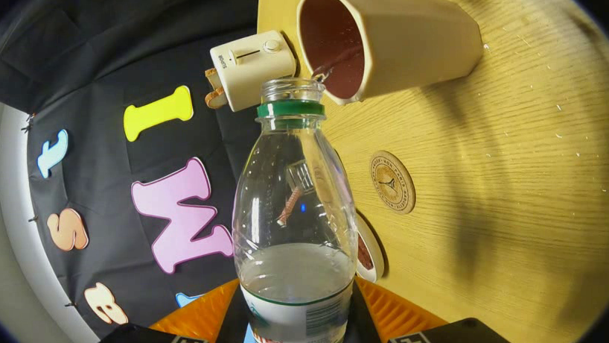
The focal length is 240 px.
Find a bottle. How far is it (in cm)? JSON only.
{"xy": [292, 215], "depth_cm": 9.8}
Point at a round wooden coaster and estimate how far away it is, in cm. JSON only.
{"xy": [392, 181], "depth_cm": 30.8}
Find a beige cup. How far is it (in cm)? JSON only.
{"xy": [395, 38], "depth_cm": 9.1}
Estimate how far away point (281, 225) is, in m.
0.098
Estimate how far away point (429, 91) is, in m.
0.183
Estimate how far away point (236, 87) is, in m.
0.428
